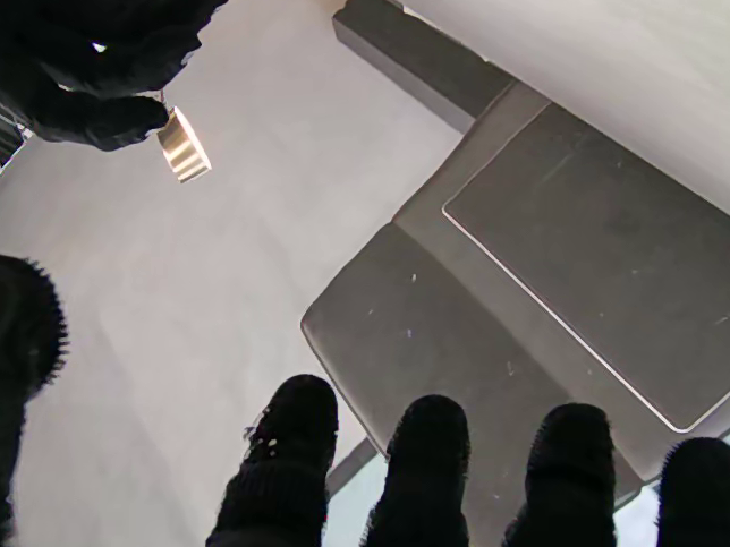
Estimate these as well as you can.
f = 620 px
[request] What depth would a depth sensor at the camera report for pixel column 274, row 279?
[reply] Roughly 794 millimetres
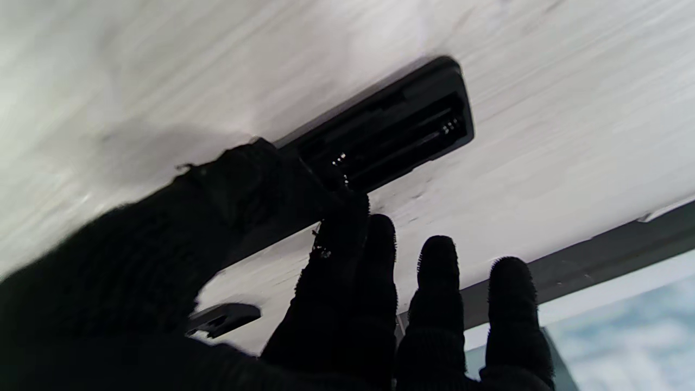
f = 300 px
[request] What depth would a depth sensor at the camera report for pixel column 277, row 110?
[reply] Roughly 88 millimetres
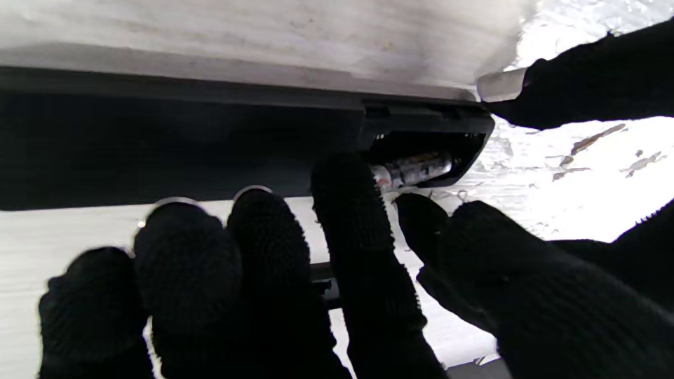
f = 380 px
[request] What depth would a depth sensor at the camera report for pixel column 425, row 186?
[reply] Roughly 157 millimetres
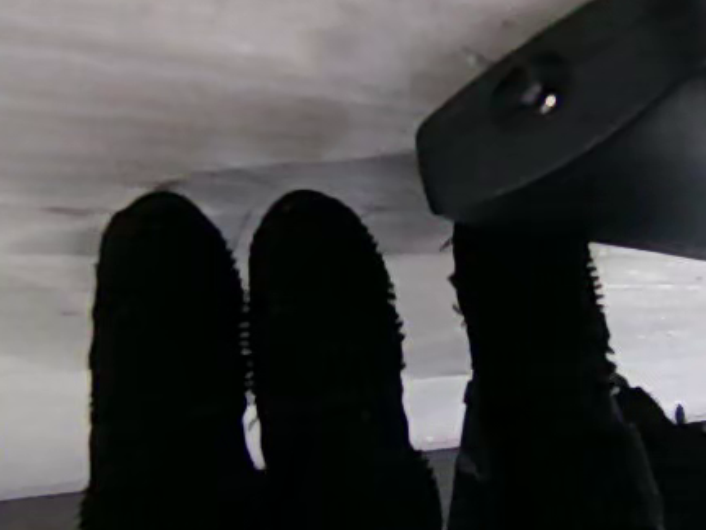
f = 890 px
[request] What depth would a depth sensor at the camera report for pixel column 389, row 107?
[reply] Roughly 97 millimetres
